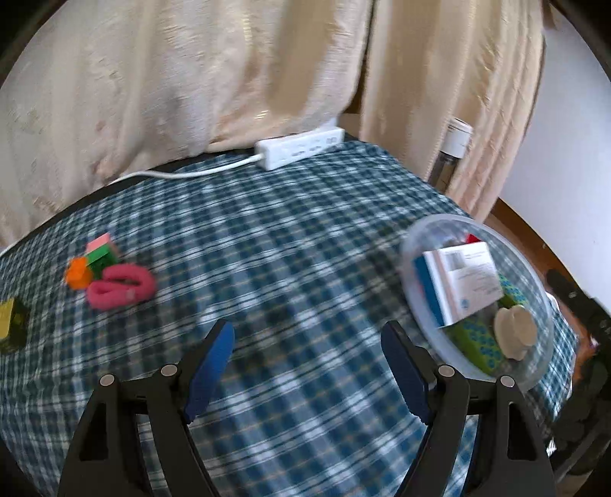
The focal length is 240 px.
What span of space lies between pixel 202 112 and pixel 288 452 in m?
0.405

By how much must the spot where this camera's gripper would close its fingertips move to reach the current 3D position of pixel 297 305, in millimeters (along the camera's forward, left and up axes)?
(67, 8, -4)

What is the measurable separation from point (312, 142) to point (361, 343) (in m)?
0.340

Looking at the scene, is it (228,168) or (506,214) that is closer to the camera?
(228,168)

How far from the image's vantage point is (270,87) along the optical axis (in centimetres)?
33.9

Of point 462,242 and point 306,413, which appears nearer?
point 306,413

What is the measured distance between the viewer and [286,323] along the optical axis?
0.606 ft

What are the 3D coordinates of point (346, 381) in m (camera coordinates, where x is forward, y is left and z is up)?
(0.156, -0.030, -0.090)

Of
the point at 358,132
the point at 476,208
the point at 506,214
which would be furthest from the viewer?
the point at 506,214

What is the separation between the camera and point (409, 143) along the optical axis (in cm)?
47.8

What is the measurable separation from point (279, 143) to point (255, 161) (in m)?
0.052

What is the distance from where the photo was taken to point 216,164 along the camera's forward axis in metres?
0.358

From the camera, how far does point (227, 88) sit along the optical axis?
11.07 inches

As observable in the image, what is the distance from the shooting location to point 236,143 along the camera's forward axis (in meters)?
0.351

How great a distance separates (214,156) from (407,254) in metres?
0.353

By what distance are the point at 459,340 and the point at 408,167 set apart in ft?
1.557

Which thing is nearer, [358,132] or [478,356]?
[478,356]

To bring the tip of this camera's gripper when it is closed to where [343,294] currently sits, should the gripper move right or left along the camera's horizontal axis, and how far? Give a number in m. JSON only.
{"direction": "right", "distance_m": 0.033}

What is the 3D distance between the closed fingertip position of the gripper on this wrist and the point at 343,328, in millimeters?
67

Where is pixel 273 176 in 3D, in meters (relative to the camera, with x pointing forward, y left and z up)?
(0.341, 0.051, 0.126)

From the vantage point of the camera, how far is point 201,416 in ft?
0.415

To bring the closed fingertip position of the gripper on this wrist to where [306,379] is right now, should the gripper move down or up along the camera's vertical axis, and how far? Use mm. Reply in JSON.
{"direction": "down", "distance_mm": 53}

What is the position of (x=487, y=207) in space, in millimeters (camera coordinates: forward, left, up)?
(1094, -1105, 317)

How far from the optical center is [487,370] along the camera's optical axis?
0.467ft

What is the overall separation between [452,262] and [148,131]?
17.23 inches

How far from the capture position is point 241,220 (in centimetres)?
26.5

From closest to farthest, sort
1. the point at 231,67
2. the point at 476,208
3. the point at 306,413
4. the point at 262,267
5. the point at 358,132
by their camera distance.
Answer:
1. the point at 306,413
2. the point at 262,267
3. the point at 231,67
4. the point at 358,132
5. the point at 476,208
